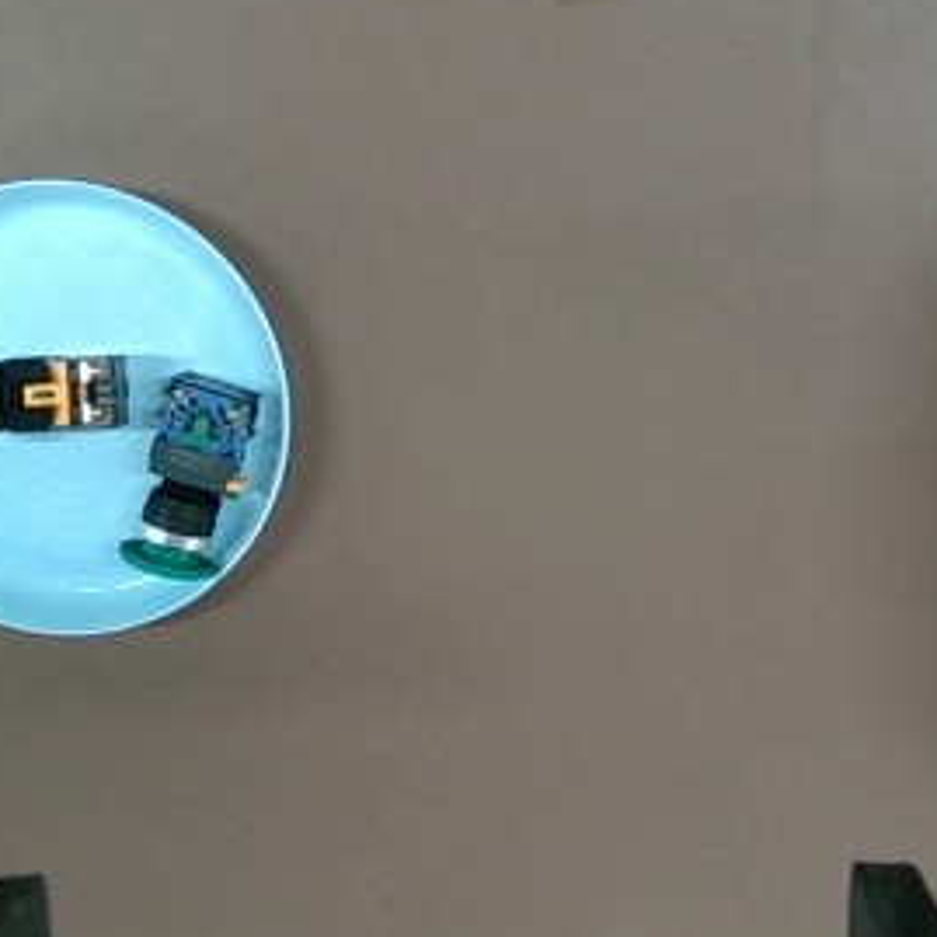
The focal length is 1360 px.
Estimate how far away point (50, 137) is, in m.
0.540
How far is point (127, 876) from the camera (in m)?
0.583
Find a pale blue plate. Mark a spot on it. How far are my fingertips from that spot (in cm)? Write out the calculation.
Where the fingertips would meet: at (459, 894), depth ≈ 16.4 cm
Pale blue plate: at (12, 527), depth ≈ 56.1 cm
Forward = object depth − fingertip depth = 56.1 − 16.4 = 39.7 cm
Right of the fingertips ≈ -21.1 cm
Down from the fingertips ≈ -0.2 cm
Straight-line distance = √(forward² + right² + down²) = √(39.7² + (-21.1)² + (-0.2)²) = 45.0 cm
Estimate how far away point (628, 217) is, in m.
0.543
